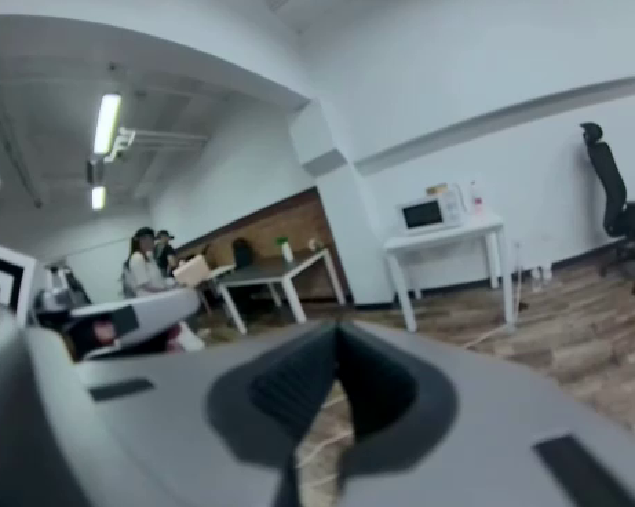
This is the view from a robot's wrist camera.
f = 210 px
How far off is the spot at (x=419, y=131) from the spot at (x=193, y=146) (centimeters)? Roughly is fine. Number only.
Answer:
339
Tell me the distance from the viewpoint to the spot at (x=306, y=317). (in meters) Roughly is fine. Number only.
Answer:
2.49
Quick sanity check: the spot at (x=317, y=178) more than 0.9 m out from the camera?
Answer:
Yes.
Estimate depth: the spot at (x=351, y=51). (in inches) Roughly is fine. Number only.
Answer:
55
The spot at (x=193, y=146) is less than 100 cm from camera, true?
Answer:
No.
